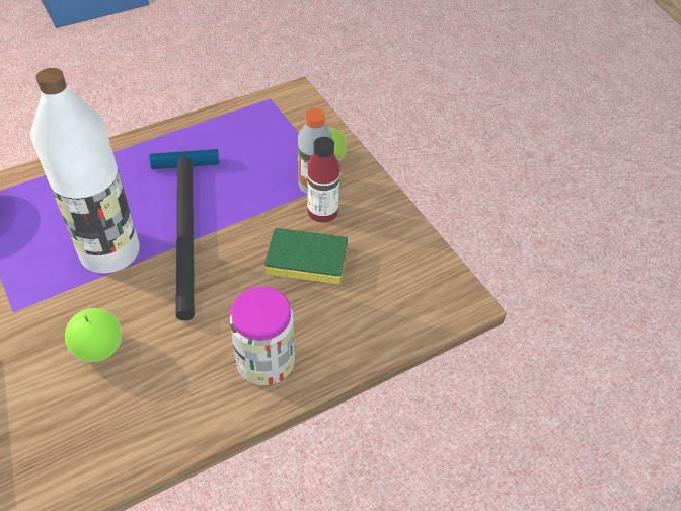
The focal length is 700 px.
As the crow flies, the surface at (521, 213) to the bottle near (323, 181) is one hundred thirty-nine centimetres.
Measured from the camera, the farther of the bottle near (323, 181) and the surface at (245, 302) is the bottle near (323, 181).
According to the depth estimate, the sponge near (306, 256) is one hundred one centimetres from the camera.
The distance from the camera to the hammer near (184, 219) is one hundred five centimetres.
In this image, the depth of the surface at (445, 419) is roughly one hundred eighty centimetres.
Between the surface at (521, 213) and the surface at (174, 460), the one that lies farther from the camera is the surface at (521, 213).
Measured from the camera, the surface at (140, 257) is one hundred three centimetres away.
